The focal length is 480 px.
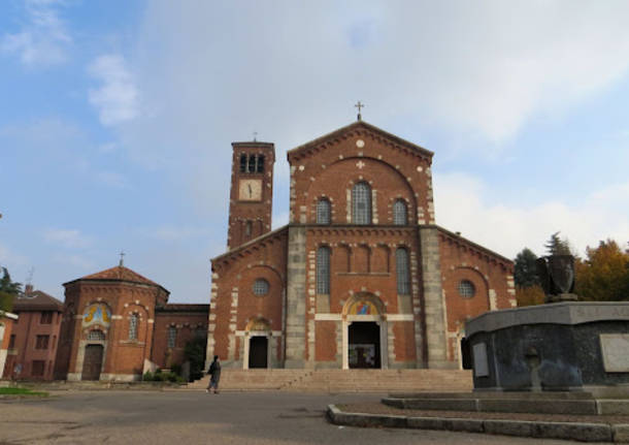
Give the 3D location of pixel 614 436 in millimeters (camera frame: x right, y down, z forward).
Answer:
(4043, 2881, 6445)

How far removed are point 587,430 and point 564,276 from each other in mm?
6011

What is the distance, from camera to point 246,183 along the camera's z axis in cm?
5131

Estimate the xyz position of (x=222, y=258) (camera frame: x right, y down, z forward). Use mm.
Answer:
(-6311, 2468, 32656)

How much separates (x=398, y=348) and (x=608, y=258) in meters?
25.5

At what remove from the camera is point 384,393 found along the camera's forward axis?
71.6 feet

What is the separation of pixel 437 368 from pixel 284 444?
2490 centimetres

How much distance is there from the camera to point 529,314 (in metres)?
10.9

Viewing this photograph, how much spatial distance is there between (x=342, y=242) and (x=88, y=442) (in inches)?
1033

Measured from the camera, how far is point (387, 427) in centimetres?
821

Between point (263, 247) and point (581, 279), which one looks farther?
point (581, 279)

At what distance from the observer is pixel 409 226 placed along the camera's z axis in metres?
33.1

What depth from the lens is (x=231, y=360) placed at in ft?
100

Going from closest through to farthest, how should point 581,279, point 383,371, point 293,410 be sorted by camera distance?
point 293,410 < point 383,371 < point 581,279

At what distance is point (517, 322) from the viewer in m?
11.1

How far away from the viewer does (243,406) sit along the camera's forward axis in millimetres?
13531

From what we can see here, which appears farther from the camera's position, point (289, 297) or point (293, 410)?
point (289, 297)

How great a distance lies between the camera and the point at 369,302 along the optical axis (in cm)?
3177

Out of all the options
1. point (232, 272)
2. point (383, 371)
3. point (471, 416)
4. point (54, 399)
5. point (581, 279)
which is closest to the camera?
point (471, 416)

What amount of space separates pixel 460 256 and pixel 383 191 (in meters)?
7.01

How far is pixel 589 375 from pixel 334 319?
2199cm

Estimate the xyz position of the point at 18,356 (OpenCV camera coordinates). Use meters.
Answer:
(-31.56, 14.27, 50.84)

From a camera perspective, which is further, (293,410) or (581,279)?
(581,279)
